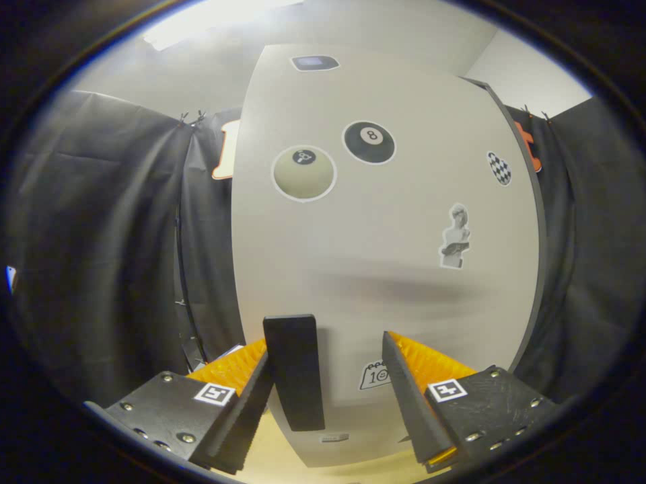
Along the camera's viewing axis, point (421, 361) is 9.7 centimeters out.
In this image, the depth of point (204, 230) is roughly 73.0 centimeters.
From the viewpoint of this photo, point (164, 290) is 63.9 centimeters away.
In camera coordinates, point (180, 150) has a depth of 74.0 centimeters.
The camera's distance to point (208, 148) comes out to 78.3 centimeters.
The Euclidean distance from point (164, 290) to point (421, 361) measures 84.5 centimeters.
